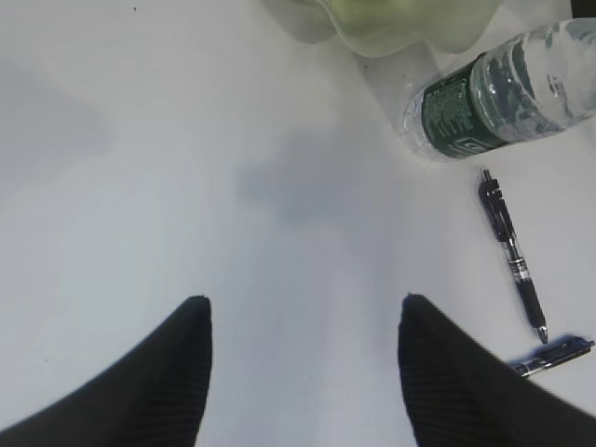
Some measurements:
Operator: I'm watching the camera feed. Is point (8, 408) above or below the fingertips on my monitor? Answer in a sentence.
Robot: In the photo, point (8, 408) is below the fingertips.
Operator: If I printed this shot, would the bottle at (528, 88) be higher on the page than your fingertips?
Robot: Yes.
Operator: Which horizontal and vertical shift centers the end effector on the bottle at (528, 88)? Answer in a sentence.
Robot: 4.7 inches to the right and 1.7 inches up should do it.
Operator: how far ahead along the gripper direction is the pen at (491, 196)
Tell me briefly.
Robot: Still 9.5 inches.
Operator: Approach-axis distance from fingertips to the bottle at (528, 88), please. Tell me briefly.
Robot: 6.0 inches ahead.
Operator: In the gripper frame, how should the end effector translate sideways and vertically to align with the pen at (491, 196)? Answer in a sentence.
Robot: The in-plane displacement from the gripper axis to the pen at (491, 196) amounts to 5.8 inches to the right and 1.9 inches down.
